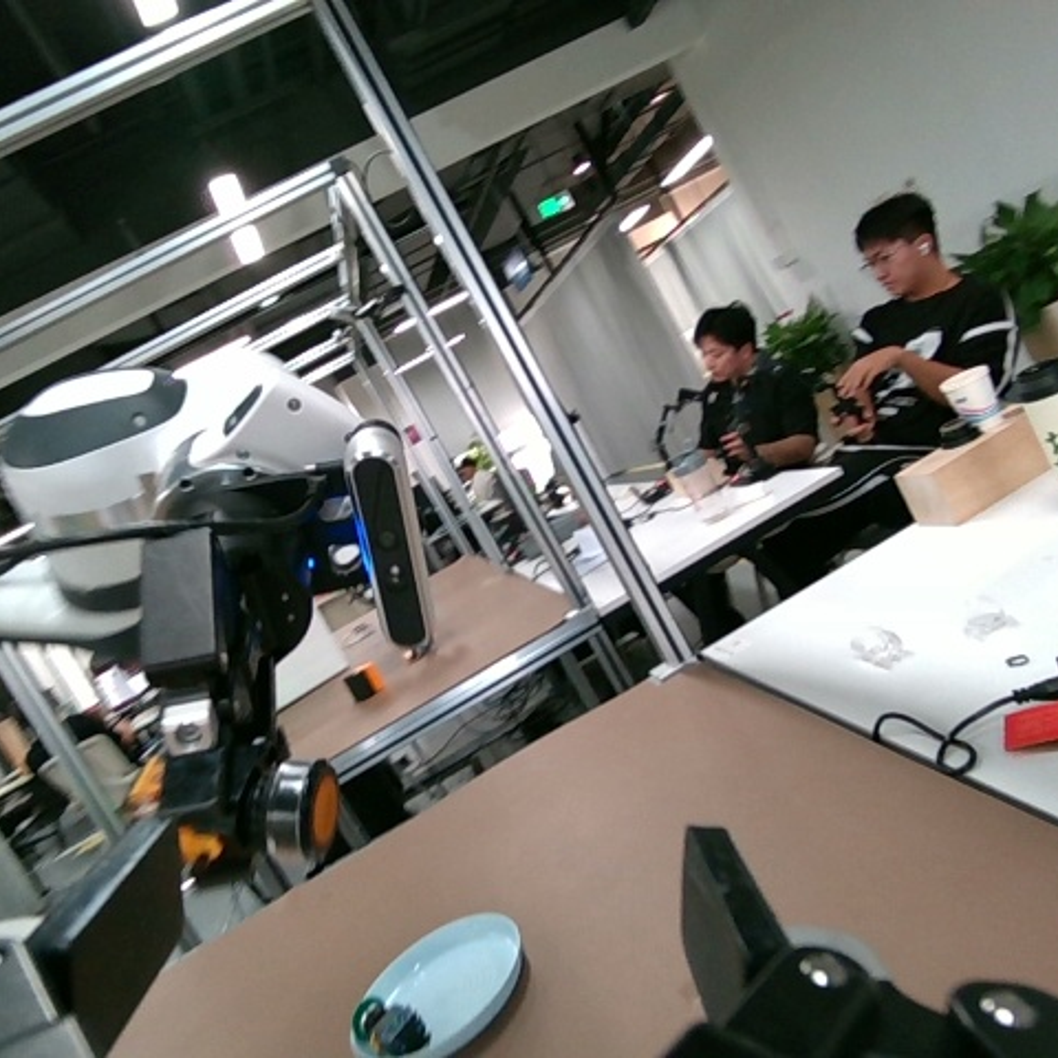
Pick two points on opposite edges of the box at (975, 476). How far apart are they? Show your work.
Actual span ≈ 9.7 cm
Edges: (960, 449), (991, 505)
Span in pixels = √((991 − 960)² + (505 − 449)²) = 64 px
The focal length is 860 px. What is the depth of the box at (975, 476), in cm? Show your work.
Distance = focal length × actual span ÷ span in pixels = 860 × 9.7 ÷ 64 = 130.3 cm
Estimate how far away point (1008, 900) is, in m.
0.577
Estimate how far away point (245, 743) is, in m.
0.398
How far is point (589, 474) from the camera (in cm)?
128.5
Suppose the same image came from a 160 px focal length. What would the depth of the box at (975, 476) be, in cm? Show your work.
Distance = focal length × actual span ÷ span in pixels = 160 × 9.7 ÷ 64 = 24.2 cm
